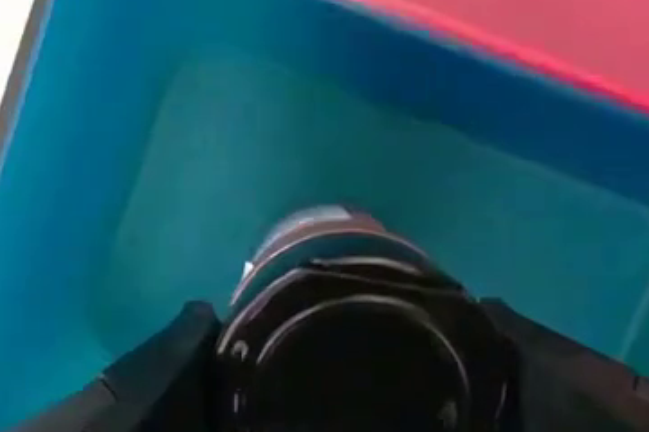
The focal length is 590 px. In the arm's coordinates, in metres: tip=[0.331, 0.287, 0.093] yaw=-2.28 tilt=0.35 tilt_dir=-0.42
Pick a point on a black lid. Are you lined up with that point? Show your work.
Black lid: at (350, 391)
Where the gripper would land: (344, 333)
Offset right in the picture: about 0.001 m
Offset up in the picture: about -0.002 m
Picture right, in the arm's axes = (cos(yaw), sin(yaw)) = (cos(-2.28), sin(-2.28)) = (-0.651, -0.759)
Picture up, in the arm's axes = (-sin(yaw), cos(yaw)) = (0.759, -0.651)
Move = offset right * picture right + offset up * picture up = 0.001 * (-0.651, -0.759) + (-0.002) * (0.759, -0.651) = (-0.002, 0.001) m
Goal = tip + move = (0.331, 0.287) + (-0.002, 0.001) = (0.329, 0.288) m
Distance to move = sqrt((-0.002)^2 + 0.001^2) = 0.002 m
Lined up (within 0.02 m)? 0.002 < 0.02, so yes
